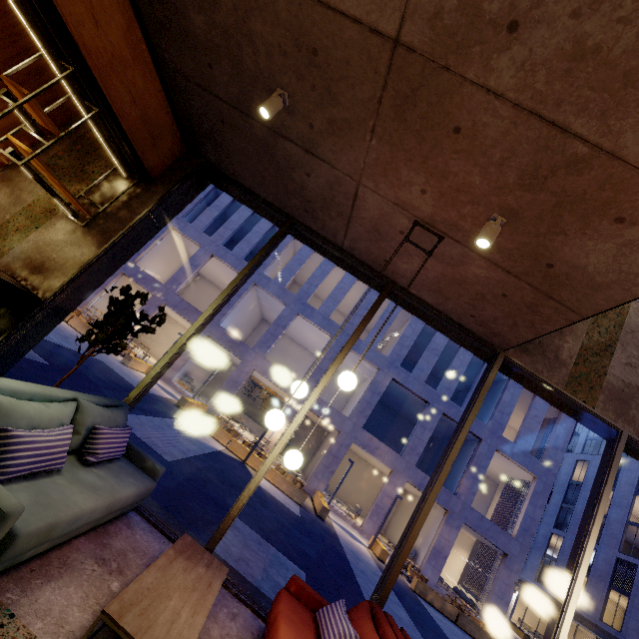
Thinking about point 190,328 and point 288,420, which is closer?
point 190,328

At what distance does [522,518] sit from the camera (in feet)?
64.4

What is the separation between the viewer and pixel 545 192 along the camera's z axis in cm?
274

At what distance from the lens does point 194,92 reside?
4.43 m

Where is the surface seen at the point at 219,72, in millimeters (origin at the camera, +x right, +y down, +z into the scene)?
(-1214, -2990, 3865)

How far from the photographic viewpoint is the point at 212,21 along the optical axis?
132 inches

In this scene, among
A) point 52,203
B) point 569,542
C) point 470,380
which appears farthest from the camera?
point 569,542

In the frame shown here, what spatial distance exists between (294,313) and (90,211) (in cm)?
1793

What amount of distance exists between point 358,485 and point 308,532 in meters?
18.1

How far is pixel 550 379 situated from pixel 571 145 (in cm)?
368

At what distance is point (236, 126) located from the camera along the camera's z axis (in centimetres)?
446

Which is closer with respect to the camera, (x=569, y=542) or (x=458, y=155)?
(x=458, y=155)

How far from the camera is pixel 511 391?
73.0 ft

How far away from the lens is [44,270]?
4.79m

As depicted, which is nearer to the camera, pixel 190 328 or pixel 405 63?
pixel 405 63

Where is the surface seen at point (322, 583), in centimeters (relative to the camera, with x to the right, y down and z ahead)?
(8, 600, 725)

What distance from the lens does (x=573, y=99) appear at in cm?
217

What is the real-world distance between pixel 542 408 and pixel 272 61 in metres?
26.1

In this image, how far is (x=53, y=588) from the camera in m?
2.27

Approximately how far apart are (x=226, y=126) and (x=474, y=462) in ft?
75.2

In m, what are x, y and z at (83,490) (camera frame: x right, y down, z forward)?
(-1.94, 1.41, 2.62)

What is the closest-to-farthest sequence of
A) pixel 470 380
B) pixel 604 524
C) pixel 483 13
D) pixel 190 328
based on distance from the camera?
pixel 483 13 → pixel 190 328 → pixel 470 380 → pixel 604 524

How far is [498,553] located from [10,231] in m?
30.5
